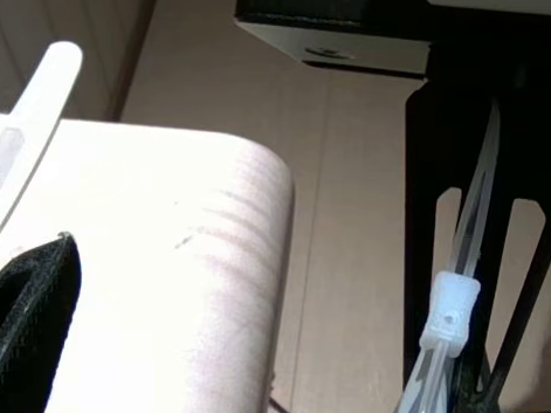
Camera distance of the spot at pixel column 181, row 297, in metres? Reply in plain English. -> It's 0.35 meters away.
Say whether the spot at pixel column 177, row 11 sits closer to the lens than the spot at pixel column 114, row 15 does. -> no
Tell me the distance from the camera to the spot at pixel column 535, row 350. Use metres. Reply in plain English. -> 1.17 meters.
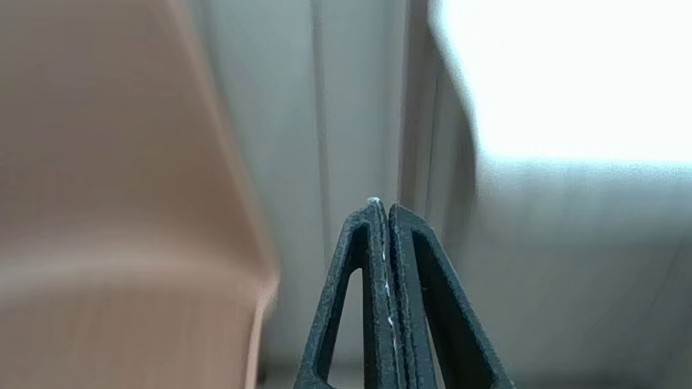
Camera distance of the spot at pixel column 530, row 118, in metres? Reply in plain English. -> It's 0.31 meters away.
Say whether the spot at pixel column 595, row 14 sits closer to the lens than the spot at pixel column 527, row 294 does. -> yes
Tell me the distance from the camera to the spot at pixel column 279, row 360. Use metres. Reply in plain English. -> 1.02 meters.
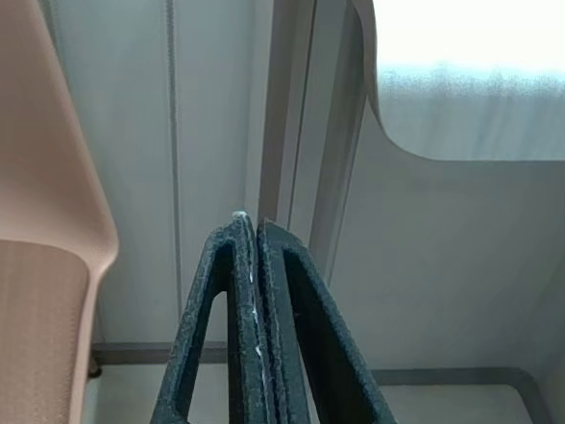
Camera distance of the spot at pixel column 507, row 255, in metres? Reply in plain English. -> It's 0.88 meters away.
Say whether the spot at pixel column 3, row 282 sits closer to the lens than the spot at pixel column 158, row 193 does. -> yes
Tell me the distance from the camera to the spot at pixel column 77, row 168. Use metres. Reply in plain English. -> 0.55 meters.
